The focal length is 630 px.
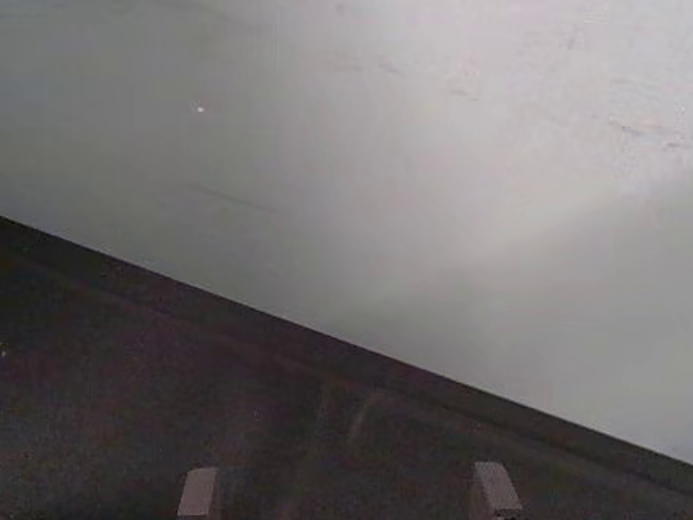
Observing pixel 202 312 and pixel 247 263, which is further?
pixel 247 263

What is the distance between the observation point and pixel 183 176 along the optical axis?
28.58 inches

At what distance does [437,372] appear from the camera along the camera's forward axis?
2.421 feet

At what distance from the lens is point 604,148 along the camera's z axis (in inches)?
23.97

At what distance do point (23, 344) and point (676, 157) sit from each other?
0.565 m

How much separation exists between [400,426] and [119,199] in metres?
0.548

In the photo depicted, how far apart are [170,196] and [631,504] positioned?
1.903 ft

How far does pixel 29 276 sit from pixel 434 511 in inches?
10.55

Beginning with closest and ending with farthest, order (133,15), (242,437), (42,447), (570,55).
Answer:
1. (42,447)
2. (242,437)
3. (570,55)
4. (133,15)

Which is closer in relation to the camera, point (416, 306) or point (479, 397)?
point (479, 397)

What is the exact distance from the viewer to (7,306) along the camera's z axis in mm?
341

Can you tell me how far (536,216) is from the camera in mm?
648

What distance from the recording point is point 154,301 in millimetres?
381

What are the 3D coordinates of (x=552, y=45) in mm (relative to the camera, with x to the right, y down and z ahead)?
(188, -197, 588)

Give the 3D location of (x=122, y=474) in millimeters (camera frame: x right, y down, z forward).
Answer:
(-96, 92, 264)

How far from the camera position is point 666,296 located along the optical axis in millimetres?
646

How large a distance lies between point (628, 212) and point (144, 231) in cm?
54.0

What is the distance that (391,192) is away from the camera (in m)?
0.674

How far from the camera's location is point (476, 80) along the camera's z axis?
61.4cm

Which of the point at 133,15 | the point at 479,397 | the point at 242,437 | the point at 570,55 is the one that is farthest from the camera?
the point at 133,15

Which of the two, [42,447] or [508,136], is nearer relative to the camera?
[42,447]

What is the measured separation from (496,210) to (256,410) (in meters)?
0.409

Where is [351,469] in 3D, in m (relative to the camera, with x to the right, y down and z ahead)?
(0.002, 0.099, 0.300)
